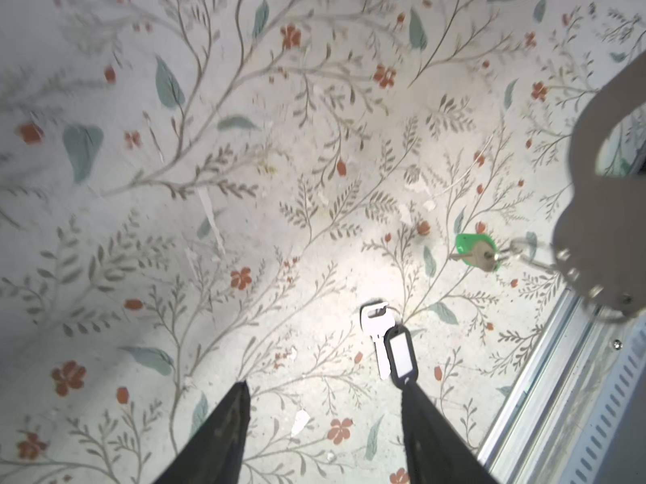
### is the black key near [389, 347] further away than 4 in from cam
yes

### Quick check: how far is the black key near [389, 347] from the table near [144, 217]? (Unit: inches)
Estimated: 7.2 in.

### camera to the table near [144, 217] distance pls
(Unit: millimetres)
About 166 mm.

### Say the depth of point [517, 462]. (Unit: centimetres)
Its depth is about 23.8 cm.

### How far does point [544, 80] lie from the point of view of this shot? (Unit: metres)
Roughly 0.261 m.

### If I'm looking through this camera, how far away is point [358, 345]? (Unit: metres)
Roughly 0.201 m.

